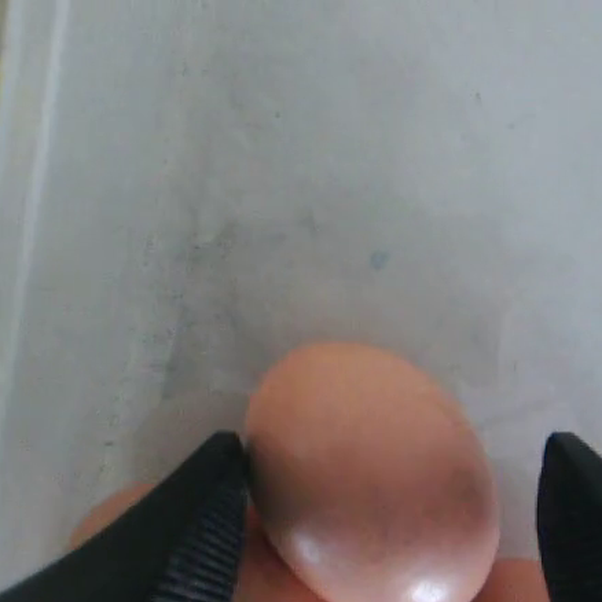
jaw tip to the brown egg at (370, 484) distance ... 1.1 cm
